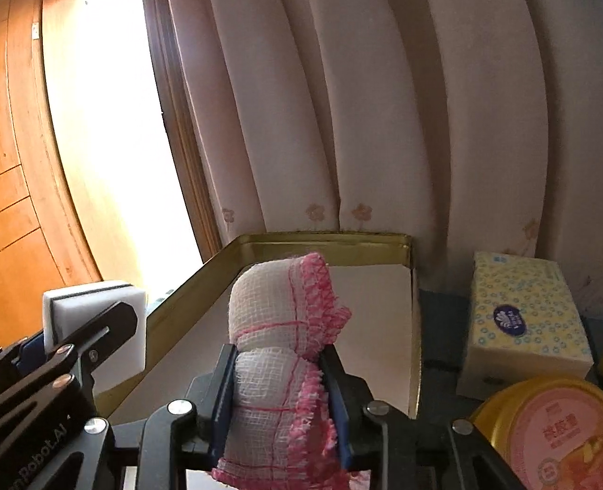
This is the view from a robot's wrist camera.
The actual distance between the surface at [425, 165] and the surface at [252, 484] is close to 24.0 centimeters.
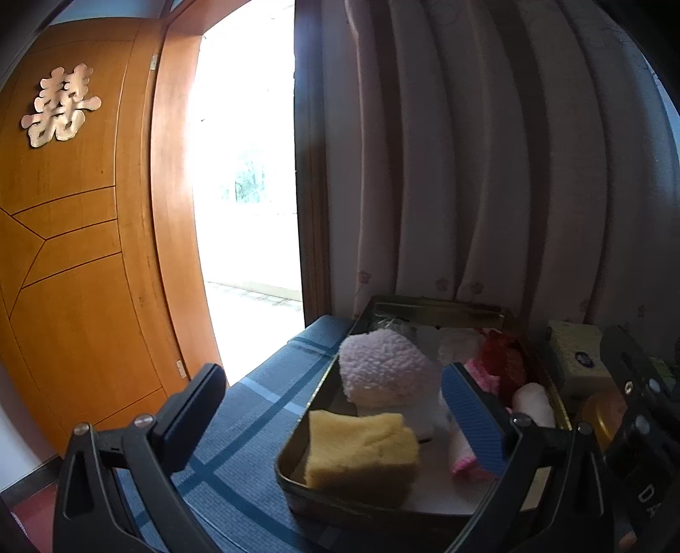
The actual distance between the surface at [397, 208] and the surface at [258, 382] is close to 24.8 centimeters.
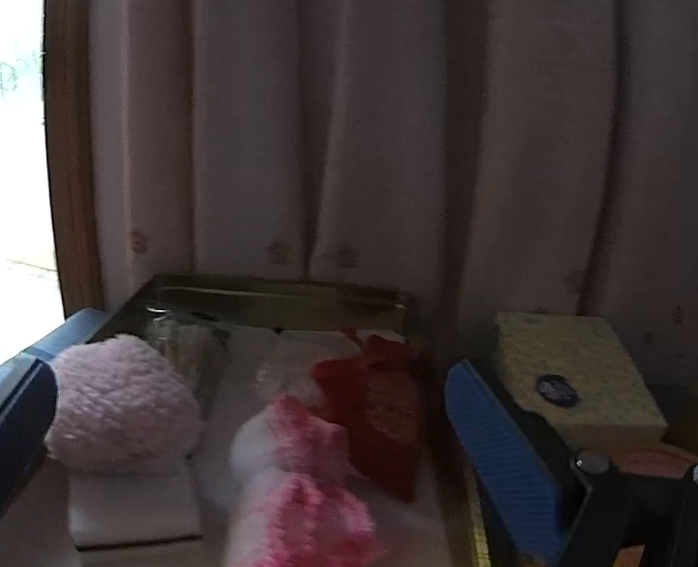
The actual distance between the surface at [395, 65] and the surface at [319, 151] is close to 7.7 centimeters.
